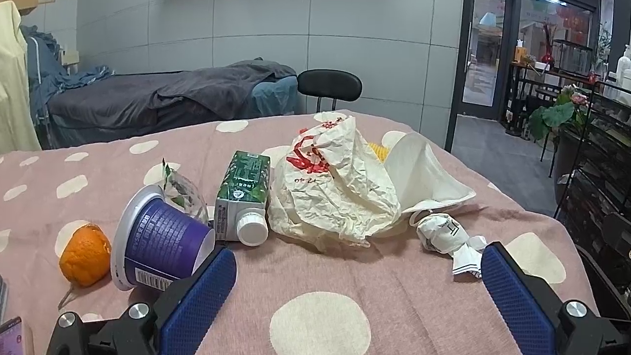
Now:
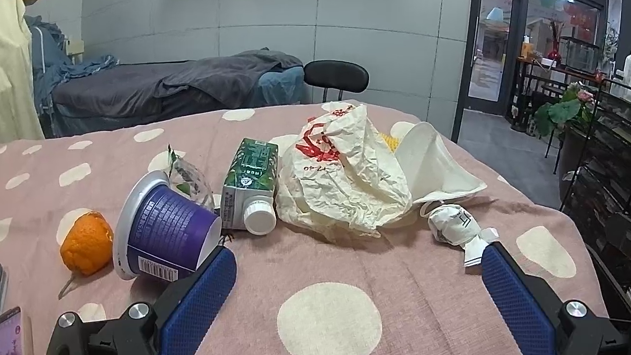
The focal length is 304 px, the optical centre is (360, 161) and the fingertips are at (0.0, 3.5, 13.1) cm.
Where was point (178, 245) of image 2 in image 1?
[173, 257]
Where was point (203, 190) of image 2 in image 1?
[197, 203]
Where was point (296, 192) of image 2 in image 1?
[287, 203]
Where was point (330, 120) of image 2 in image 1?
[319, 132]
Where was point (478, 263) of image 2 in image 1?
[466, 270]
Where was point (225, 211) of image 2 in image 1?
[218, 224]
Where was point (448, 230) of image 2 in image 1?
[436, 239]
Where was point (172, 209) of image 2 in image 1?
[167, 223]
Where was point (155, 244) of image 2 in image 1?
[150, 257]
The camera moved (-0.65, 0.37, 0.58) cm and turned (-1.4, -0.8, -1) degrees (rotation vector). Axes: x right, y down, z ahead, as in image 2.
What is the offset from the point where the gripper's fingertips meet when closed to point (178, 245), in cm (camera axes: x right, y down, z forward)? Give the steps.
Match in image 1: (173, 257)
Lens distortion: too large to triangulate
Estimated depth ≈ 17.0 cm
Right of the camera ≈ -12.1 cm
Down from the camera ≈ 5.6 cm
From the fingertips = (right, down, depth) - fingertips = (-12.1, 5.6, 17.0) - (0.0, 3.5, 13.1) = (-12.1, 2.1, 3.9) cm
Would closing now pinch that exact spot? no
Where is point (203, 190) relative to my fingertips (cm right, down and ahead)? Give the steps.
Match in image 1: (197, 203)
Lens distortion: too large to triangulate
Estimated depth ≈ 24.5 cm
Right of the camera ≈ -14.0 cm
Down from the camera ≈ 2.6 cm
From the fingertips = (right, down, depth) - fingertips = (-14.0, 2.6, 24.5) - (0.0, 3.5, 13.1) = (-14.0, -0.9, 11.4) cm
Would closing now pinch that exact spot? no
